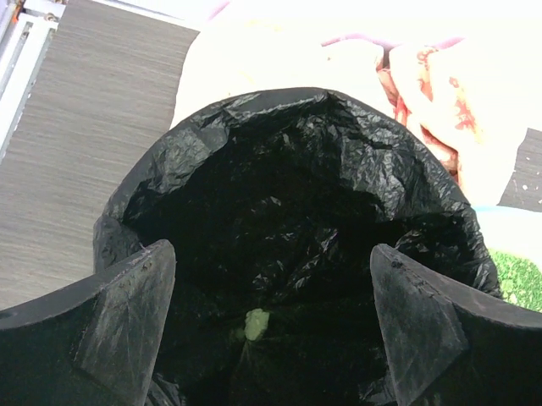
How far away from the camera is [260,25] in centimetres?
50.0

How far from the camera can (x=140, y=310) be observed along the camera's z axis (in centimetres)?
11.0

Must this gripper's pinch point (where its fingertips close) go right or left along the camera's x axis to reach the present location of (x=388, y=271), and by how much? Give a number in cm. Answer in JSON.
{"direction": "right", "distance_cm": 3.9}

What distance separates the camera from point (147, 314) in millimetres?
116

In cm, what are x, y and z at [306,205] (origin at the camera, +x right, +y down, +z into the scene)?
(3.3, 0.3, 33.6)

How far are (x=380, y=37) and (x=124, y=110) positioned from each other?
1.171 feet

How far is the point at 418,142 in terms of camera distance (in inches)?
8.92

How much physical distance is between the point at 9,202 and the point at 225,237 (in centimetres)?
26.3

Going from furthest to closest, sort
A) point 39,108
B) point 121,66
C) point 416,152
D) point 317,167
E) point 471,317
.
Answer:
point 121,66
point 39,108
point 317,167
point 416,152
point 471,317

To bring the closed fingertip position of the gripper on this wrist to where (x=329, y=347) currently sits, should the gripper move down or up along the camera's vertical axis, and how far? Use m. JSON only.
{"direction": "down", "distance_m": 0.092}

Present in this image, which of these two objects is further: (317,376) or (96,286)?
(317,376)

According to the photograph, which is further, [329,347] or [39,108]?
[39,108]

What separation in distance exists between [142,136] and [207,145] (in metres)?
0.288

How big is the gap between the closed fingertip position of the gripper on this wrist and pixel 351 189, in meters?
0.118

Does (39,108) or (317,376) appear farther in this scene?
(39,108)

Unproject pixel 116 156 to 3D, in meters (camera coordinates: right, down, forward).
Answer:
(-0.189, -0.058, 0.451)

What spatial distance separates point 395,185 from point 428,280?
15.1 centimetres

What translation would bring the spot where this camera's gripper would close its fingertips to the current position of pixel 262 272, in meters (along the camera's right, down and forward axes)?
(-0.009, 0.061, 0.271)

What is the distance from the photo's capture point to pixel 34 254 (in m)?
0.409

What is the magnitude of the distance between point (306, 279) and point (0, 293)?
0.330 metres

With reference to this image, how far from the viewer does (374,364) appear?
9.00 inches

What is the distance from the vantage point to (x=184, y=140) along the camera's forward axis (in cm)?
20.2

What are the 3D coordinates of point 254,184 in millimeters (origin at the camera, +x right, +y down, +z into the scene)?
(-14, -16, 317)

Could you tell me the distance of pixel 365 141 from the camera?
9.12 inches

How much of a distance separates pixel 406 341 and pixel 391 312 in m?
0.014

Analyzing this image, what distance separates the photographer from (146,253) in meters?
0.123

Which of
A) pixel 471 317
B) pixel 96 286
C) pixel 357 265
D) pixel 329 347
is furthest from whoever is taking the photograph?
pixel 357 265
